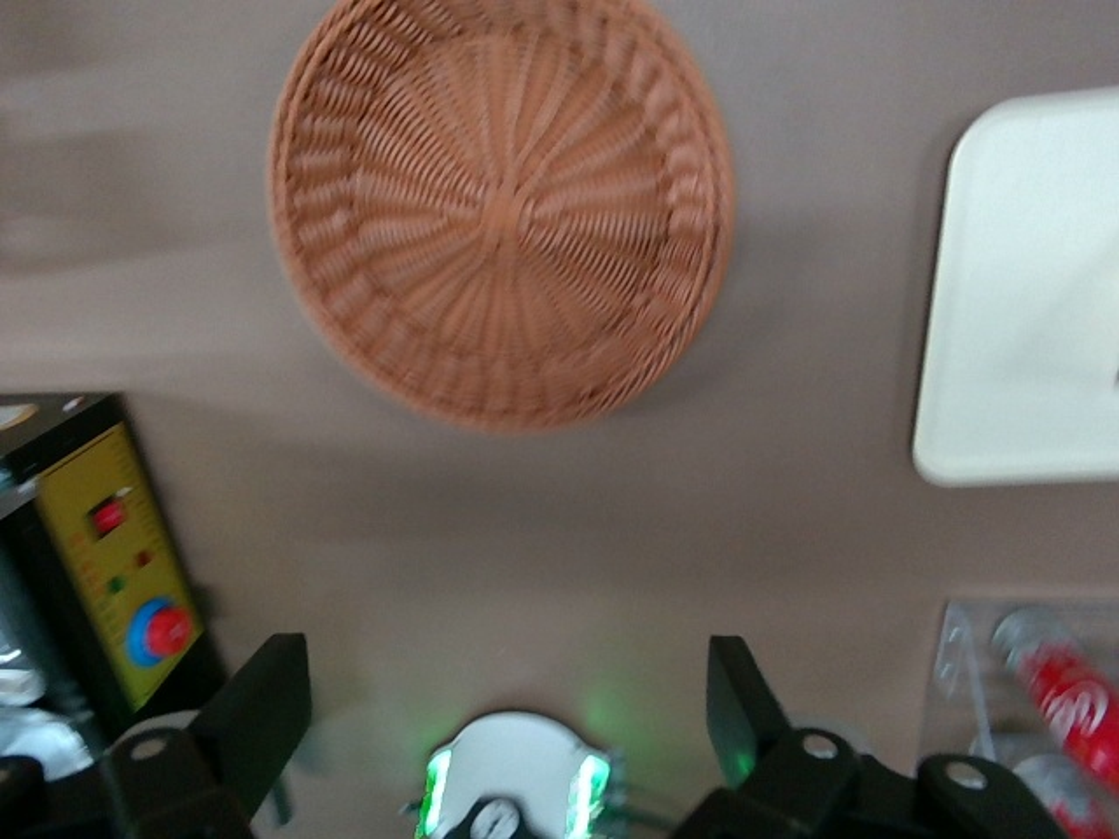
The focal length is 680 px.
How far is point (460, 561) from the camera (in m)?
0.612
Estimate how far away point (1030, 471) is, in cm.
51.7
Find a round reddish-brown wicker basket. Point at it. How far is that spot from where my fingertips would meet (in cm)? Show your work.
Where the fingertips would meet: pixel (513, 645), depth ≈ 16.3 cm
Round reddish-brown wicker basket: pixel (502, 182), depth ≈ 45.5 cm
Forward = object depth - fingertip depth = 45.5 - 16.3 = 29.2 cm
Right of the fingertips ≈ -2.9 cm
Down from the fingertips ≈ -21.8 cm
Total distance = sqrt(forward^2 + right^2 + down^2) = sqrt(29.2^2 + (-2.9)^2 + (-21.8)^2) = 36.6 cm
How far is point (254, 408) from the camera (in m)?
0.561
